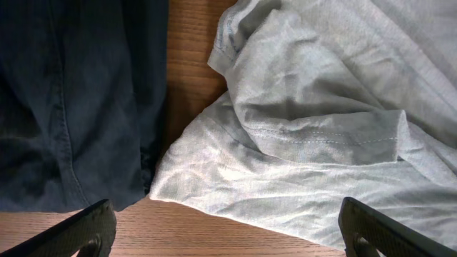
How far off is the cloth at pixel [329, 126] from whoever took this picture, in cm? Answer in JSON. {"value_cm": 15.7}
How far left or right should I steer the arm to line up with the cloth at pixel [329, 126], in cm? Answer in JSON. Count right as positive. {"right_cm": 6.9}
